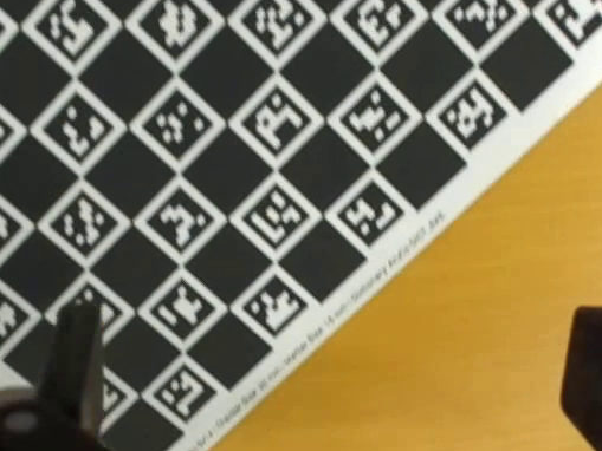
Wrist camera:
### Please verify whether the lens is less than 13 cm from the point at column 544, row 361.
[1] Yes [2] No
2

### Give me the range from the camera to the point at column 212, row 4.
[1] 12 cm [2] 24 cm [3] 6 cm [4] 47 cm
2

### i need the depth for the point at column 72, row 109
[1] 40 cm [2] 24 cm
2

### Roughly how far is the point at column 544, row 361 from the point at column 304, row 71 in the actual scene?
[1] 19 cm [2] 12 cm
2

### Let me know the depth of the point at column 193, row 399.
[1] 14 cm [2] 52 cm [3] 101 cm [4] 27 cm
4

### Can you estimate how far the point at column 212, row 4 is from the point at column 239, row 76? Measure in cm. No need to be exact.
2 cm

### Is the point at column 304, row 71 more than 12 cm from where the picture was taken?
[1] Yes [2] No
1

